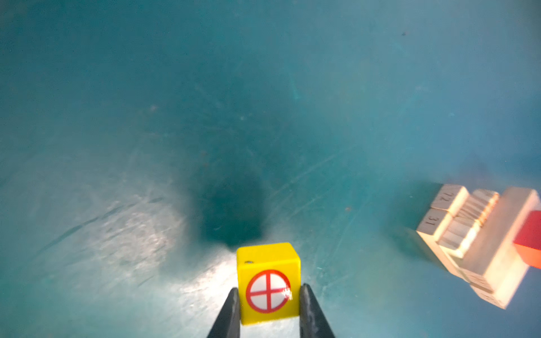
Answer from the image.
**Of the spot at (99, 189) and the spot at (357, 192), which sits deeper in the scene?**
The spot at (357, 192)

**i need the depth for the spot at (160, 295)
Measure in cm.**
11.1 centimeters

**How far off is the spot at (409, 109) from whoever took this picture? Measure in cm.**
14.8 centimeters

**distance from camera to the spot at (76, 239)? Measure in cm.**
9.6 centimeters

